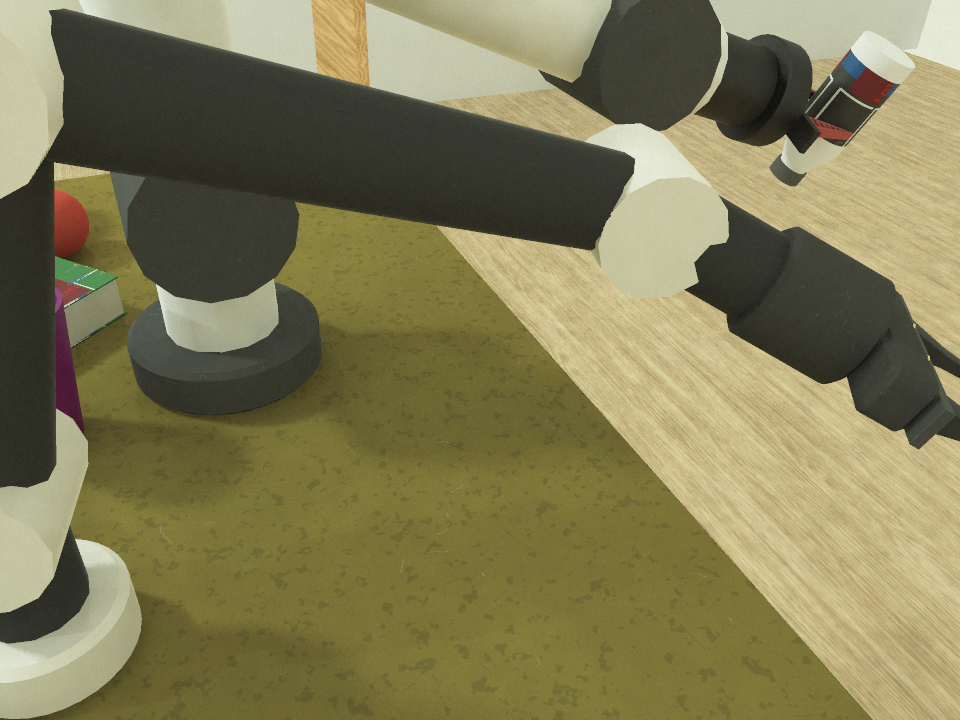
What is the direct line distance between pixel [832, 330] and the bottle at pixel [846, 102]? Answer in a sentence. I get 0.383 m.
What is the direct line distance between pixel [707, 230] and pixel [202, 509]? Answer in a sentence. I get 0.324 m.
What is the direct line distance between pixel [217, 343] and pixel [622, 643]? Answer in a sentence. I get 0.322 m.
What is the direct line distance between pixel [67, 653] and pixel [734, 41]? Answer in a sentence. I get 0.593 m.
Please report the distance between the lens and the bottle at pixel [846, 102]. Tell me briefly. Maybe 0.709 m.
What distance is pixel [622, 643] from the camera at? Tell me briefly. Maybe 0.433 m.
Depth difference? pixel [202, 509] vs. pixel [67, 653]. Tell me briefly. Estimated 0.121 m.
